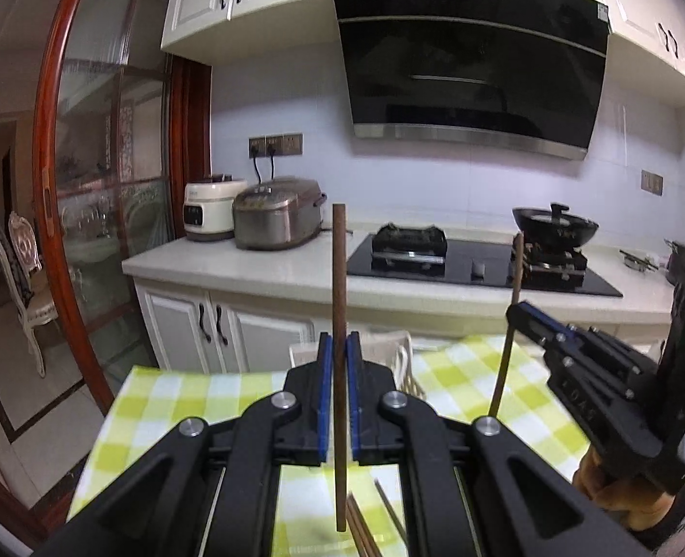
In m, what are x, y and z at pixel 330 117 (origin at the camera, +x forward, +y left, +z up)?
(1.080, 0.047, 0.649)

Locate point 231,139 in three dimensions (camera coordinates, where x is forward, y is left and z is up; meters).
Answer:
(1.215, 0.517, 0.643)

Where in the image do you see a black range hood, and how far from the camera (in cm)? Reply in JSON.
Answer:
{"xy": [467, 71], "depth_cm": 71.2}

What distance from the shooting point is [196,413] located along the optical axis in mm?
401

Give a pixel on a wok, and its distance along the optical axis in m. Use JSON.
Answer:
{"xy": [555, 230], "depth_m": 0.661}

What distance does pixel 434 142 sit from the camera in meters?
1.016

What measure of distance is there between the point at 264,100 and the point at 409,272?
998mm

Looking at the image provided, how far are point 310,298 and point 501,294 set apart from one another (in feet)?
1.427

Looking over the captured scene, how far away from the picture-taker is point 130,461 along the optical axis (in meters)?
0.283

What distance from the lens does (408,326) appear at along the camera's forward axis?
666mm

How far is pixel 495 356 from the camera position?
0.545m

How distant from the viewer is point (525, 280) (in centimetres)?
66.6

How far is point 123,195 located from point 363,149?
101.1cm

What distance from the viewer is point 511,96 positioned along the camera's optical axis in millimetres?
728

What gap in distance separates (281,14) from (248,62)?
43.6 centimetres

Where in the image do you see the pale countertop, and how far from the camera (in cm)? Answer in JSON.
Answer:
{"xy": [244, 265], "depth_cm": 80.3}

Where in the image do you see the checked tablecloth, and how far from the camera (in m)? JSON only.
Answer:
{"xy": [172, 401], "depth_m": 0.417}

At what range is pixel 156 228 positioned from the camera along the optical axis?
3.933 ft

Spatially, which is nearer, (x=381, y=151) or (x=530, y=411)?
(x=530, y=411)

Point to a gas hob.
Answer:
(482,262)

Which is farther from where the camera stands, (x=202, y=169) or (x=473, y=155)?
(x=202, y=169)

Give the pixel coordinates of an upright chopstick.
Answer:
(340, 265)
